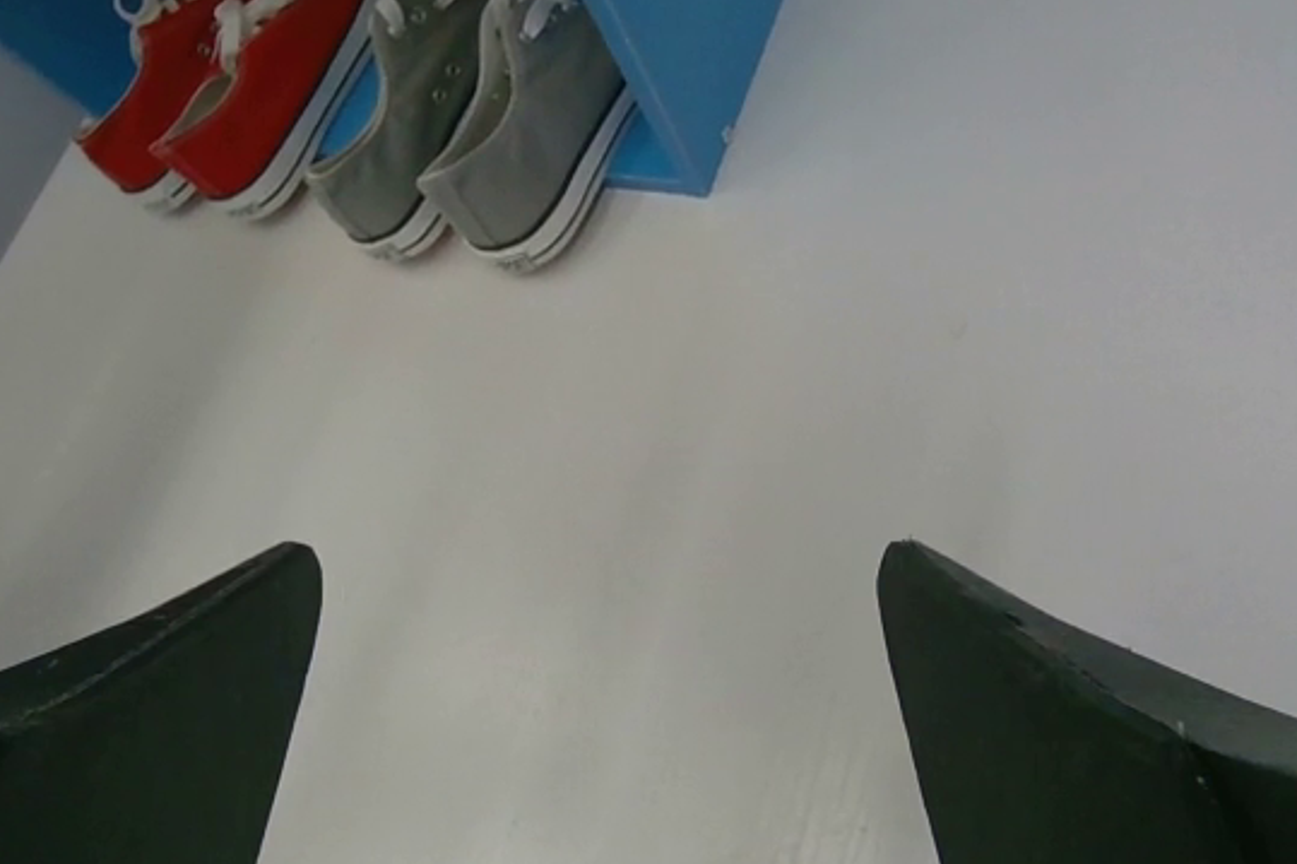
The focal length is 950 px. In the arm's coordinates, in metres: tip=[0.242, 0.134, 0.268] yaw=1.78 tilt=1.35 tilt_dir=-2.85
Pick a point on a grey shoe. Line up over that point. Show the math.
Grey shoe: at (516, 181)
Going straight down, the gripper lands at: (848, 757)
Gap right in the image ≈ -0.124 m
Gap up in the image ≈ 0.271 m
Image right, in the arm's axes = (cos(yaw), sin(yaw)) = (cos(1.78), sin(1.78)) = (-0.208, 0.978)
Image up, in the arm's axes = (-sin(yaw), cos(yaw)) = (-0.978, -0.208)
Move = gap right × image right + gap up × image up = -0.124 × (-0.208, 0.978) + 0.271 × (-0.978, -0.208) = (-0.239, -0.178) m
Goal = tip + move = (0.242, 0.134) + (-0.239, -0.178) = (0.003, -0.044) m
Length of the move = √((-0.239)² + (-0.178)²) = 0.298 m
Lined up before the move (within 0.02 m)? 0.298 ≥ 0.02, so no
